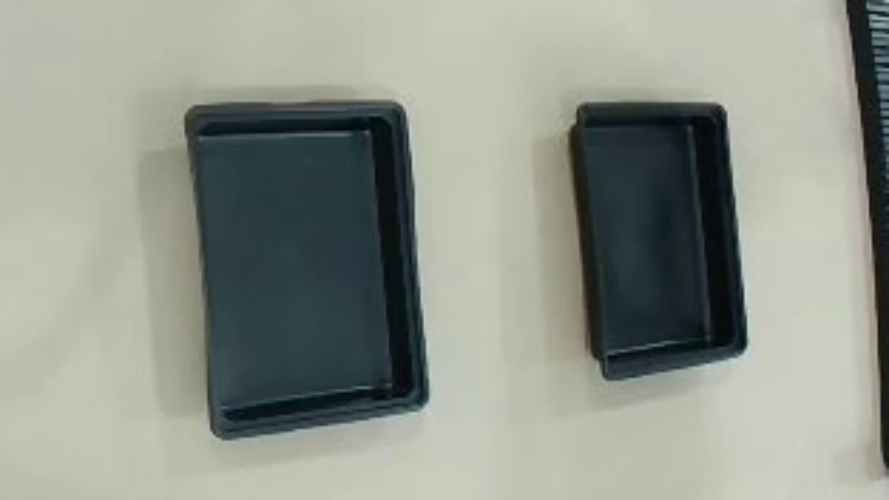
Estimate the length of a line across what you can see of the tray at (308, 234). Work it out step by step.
Actual size ≈ 18.8 cm
Opposite edges: (294, 107), (320, 424)
Size in pixels = √((320 - 294)² + (424 - 107)²) = 318 px
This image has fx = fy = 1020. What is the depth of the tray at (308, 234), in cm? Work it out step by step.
Depth = focal length · actual size / size in pixels = 1020 · 18.8 / 318 = 60.3 cm
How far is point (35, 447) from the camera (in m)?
0.56
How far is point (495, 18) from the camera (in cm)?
67.0
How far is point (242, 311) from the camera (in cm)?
60.8
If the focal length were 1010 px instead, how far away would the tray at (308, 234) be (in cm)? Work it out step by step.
Depth = focal length · actual size / size in pixels = 1010 · 18.8 / 318 = 59.7 cm
